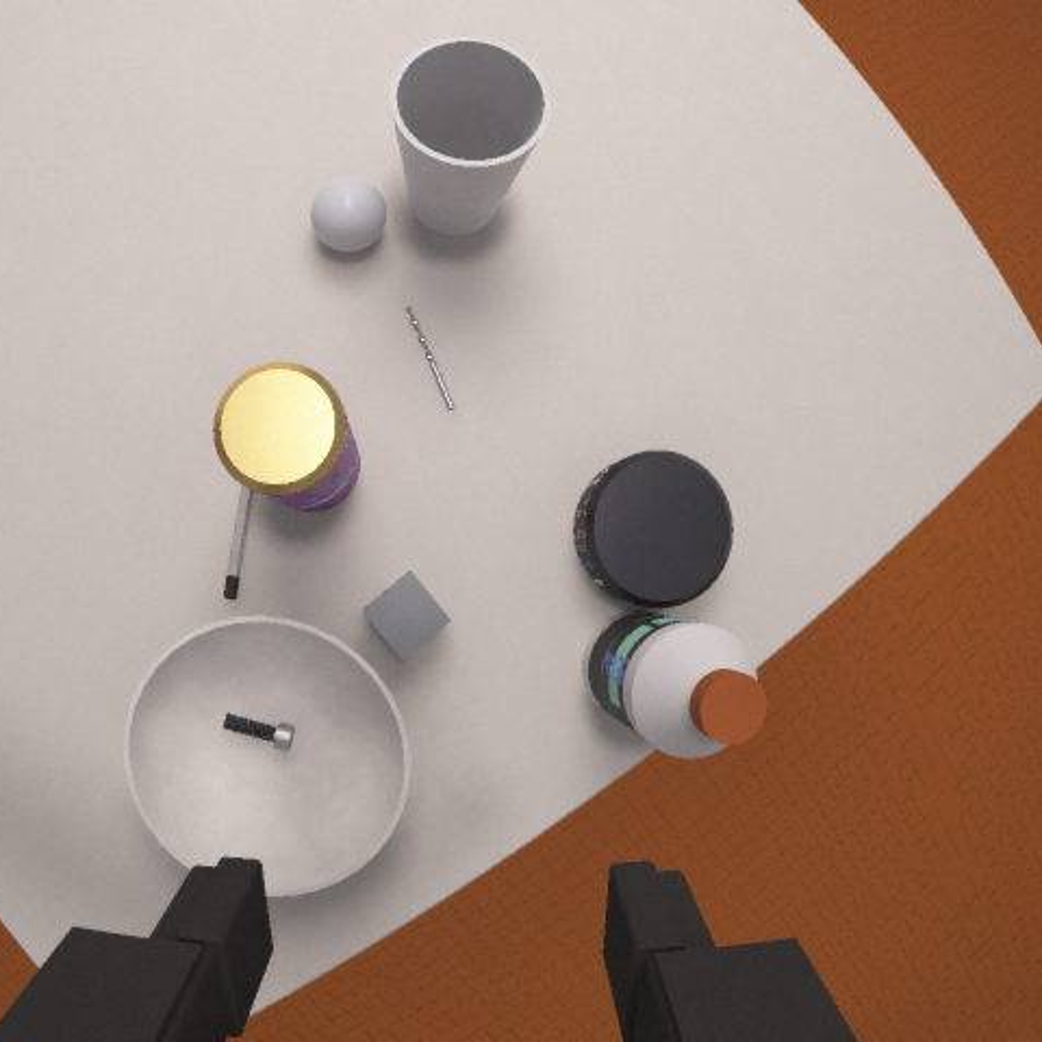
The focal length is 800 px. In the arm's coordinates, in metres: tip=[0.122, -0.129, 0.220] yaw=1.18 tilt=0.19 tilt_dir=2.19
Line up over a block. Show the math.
Block: at (407, 615)
Going straight down, the gripper lands at: (408, 671)
Offset right in the image ~ -0.001 m
Offset up in the image ~ 0.034 m
Image right, in the arm's axes = (cos(yaw), sin(yaw)) = (cos(1.18), sin(1.18)) = (0.381, 0.925)
Image up, in the arm's axes = (-sin(yaw), cos(yaw)) = (-0.925, 0.381)
Move = offset right * image right + offset up * image up = -0.001 * (0.381, 0.925) + 0.034 * (-0.925, 0.381) = (-0.032, 0.012) m
New position = tip + move = (0.122, -0.129) + (-0.032, 0.012) = (0.090, -0.117) m
Distance to move = sqrt((-0.032)**2 + 0.012**2) = 0.034 m
Lined up before moving (within 0.02 m)? 0.034 >= 0.02, so no
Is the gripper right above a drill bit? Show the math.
Drill bit: at (430, 361)
Going straight down, the gripper lands at: (408, 671)
Offset right in the image ~ 0.013 m
Offset up in the image ~ 0.172 m
Image right, in the arm's axes = (cos(yaw), sin(yaw)) = (cos(1.18), sin(1.18)) = (0.381, 0.925)
Image up, in the arm's axes = (-sin(yaw), cos(yaw)) = (-0.925, 0.381)
Move = offset right * image right + offset up * image up = 0.013 * (0.381, 0.925) + 0.172 * (-0.925, 0.381) = (-0.154, 0.078) m
New position = tip + move = (0.122, -0.129) + (-0.154, 0.078) = (-0.032, -0.051) m
Distance to move = sqrt((-0.154)**2 + 0.078**2) = 0.173 m
Lined up (within 0.02 m)? 0.173 >= 0.02, so no
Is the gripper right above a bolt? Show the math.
Bolt: at (261, 730)
Going straight down, the gripper lands at: (408, 671)
Offset right in the image ~ -0.080 m
Offset up in the image ~ -0.031 m
Image right, in the arm's axes = (cos(yaw), sin(yaw)) = (cos(1.18), sin(1.18)) = (0.381, 0.925)
Image up, in the arm's axes = (-sin(yaw), cos(yaw)) = (-0.925, 0.381)
Move = offset right * image right + offset up * image up = -0.080 * (0.381, 0.925) + (-0.031) * (-0.925, 0.381) = (-0.002, -0.086) m
New position = tip + move = (0.122, -0.129) + (-0.002, -0.086) = (0.120, -0.215) m
Distance to move = sqrt((-0.002)**2 + (-0.086)**2) = 0.086 m
Lined up (within 0.02 m)? 0.086 >= 0.02, so no
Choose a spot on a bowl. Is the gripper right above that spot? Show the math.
Bowl: at (252, 782)
Going straight down, the gripper lands at: (408, 671)
Offset right in the image ~ -0.088 m
Offset up in the image ~ -0.063 m
Image right, in the arm's axes = (cos(yaw), sin(yaw)) = (cos(1.18), sin(1.18)) = (0.381, 0.925)
Image up, in the arm's axes = (-sin(yaw), cos(yaw)) = (-0.925, 0.381)
Move = offset right * image right + offset up * image up = -0.088 * (0.381, 0.925) + (-0.063) * (-0.925, 0.381) = (0.025, -0.105) m
New position = tip + move = (0.122, -0.129) + (0.025, -0.105) = (0.147, -0.234) m
Distance to move = sqrt(0.025**2 + (-0.105)**2) = 0.108 m
Lined up (within 0.02 m)? 0.108 >= 0.02, so no
